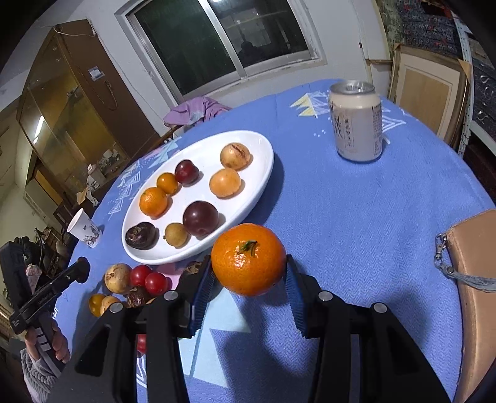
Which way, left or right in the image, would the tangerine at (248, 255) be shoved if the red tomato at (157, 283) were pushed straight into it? Right.
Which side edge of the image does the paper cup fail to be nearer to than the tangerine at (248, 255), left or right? Right.
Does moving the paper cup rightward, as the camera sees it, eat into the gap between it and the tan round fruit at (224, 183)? Yes.
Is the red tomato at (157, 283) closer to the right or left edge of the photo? Left.
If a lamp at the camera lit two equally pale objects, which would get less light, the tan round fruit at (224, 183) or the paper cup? The paper cup.
